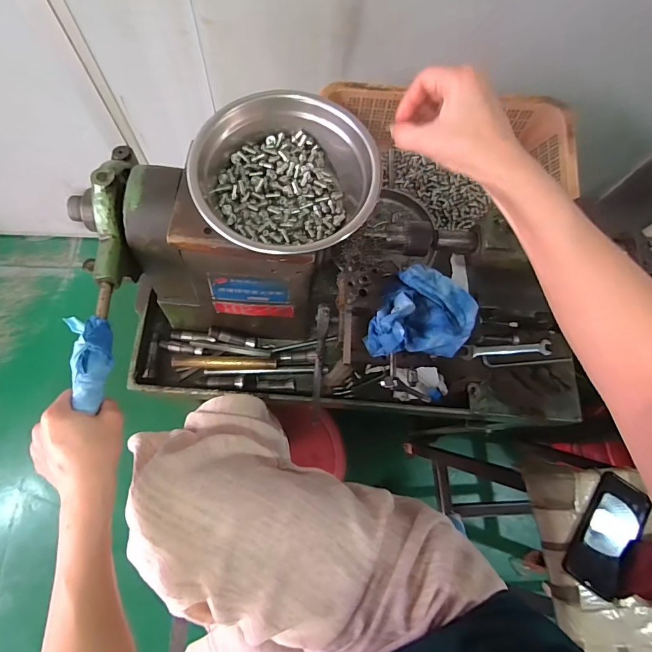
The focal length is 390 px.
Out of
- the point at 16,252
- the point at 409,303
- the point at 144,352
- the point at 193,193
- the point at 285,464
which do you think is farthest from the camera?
the point at 16,252

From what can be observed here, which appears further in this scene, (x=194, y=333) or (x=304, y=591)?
(x=194, y=333)

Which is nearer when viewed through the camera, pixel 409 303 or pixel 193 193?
pixel 193 193

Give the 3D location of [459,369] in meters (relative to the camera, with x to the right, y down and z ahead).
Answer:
(0.210, 0.069, 0.645)

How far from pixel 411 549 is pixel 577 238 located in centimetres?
32.1

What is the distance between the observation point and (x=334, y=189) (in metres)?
0.408

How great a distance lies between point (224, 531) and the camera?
1.173ft

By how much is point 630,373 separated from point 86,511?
423mm

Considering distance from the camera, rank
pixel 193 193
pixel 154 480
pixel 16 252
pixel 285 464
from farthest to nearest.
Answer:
1. pixel 16 252
2. pixel 285 464
3. pixel 154 480
4. pixel 193 193

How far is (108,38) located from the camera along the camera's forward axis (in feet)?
2.164

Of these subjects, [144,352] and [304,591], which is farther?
[144,352]

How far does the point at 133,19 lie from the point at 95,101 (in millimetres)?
249

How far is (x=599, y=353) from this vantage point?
304mm

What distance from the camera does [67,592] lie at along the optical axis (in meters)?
0.290

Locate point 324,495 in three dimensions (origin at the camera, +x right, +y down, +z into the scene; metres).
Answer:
(-0.004, 0.177, 0.419)

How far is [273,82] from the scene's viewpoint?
0.698 m

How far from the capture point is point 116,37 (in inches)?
25.85

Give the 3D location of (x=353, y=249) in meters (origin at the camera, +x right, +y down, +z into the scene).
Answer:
(0.033, -0.100, 0.510)

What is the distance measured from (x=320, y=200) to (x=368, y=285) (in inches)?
4.08

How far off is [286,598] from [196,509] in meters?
0.116

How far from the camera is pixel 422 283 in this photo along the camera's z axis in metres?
0.441

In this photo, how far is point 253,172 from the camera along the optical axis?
1.285 feet

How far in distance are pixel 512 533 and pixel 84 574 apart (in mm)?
1282
